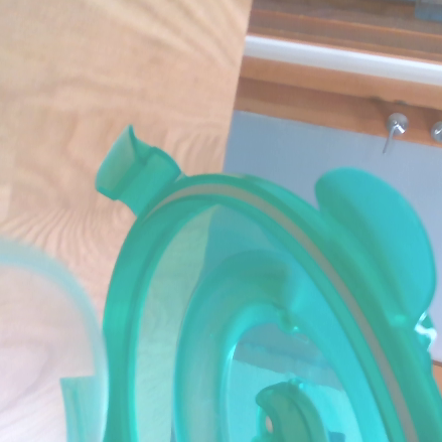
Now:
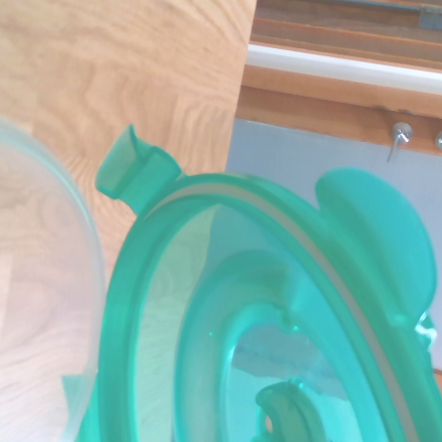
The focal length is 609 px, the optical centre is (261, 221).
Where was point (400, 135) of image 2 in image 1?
[395, 126]
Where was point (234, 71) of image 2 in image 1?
[225, 96]
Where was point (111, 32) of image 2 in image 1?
[94, 78]
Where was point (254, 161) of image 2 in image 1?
[248, 153]
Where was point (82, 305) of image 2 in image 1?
[68, 358]
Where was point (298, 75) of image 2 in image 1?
[292, 65]
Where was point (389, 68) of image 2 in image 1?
[384, 59]
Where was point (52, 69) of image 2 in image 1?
[31, 127]
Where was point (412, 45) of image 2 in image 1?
[407, 36]
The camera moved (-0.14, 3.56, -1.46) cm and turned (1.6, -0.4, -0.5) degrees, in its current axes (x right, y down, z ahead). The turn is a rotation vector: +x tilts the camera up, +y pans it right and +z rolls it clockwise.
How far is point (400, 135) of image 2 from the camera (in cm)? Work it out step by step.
Match in image 1: (395, 126)
Lens distortion: small
Without the rotation = (395, 126) rotated by (-1.6, 0.4, 0.5) degrees = (400, 144)
Shift in y = 144 - 135 = 9 px, too small to triangulate
Depth ≈ 198.2 cm
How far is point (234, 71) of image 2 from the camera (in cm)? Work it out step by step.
Match in image 1: (225, 96)
Lens distortion: small
Without the rotation = (225, 96) rotated by (-1.6, 0.4, 0.5) degrees = (230, 113)
Shift in y = 113 - 71 = 42 px
Pixels from centre = 113 - 221 = -108 px
Depth = (focal length · move down - pixels from centre · move ahead) / shift = (609 · 3.56 - (-108) · (-1.46)) / 42 = (2168.04 - 157.68) / 42 = 2010.36 / 42 = 47.9 cm
